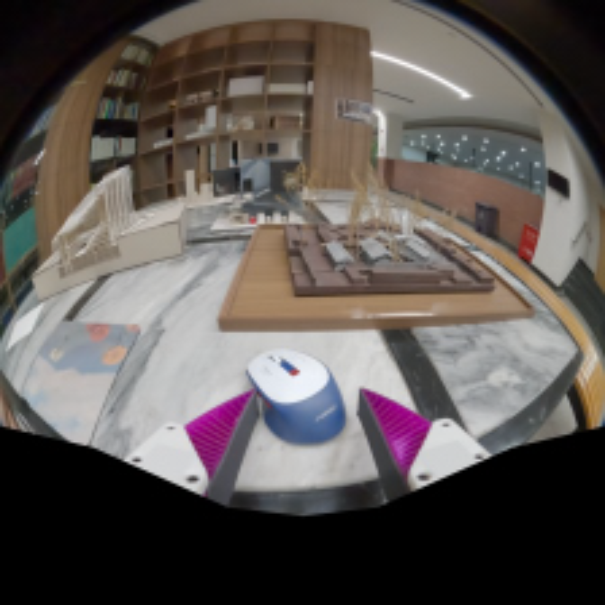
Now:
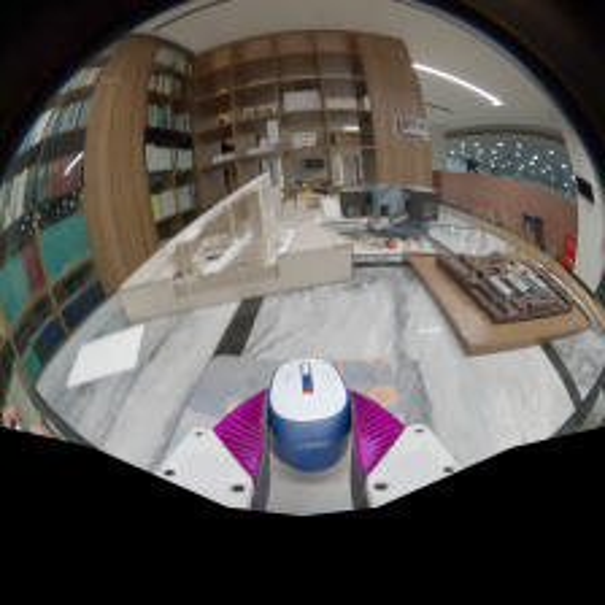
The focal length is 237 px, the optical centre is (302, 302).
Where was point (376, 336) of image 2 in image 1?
[153, 304]
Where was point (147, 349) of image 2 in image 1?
[39, 319]
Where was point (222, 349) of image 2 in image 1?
[68, 316]
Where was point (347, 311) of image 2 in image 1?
[151, 284]
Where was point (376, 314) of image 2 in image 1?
[172, 285]
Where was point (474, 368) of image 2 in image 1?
[219, 345]
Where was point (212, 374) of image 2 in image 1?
[55, 331]
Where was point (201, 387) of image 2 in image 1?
[48, 340]
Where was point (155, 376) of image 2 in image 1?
[36, 335]
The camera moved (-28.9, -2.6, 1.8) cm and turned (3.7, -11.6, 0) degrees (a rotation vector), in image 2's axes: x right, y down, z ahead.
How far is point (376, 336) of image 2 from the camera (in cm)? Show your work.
Same point in image 1: (153, 304)
Lens distortion: too large to triangulate
Depth by eye ≈ 35.5 cm
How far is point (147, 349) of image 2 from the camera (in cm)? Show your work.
Same point in image 1: (39, 319)
Lens distortion: too large to triangulate
Depth by eye ≈ 35.7 cm
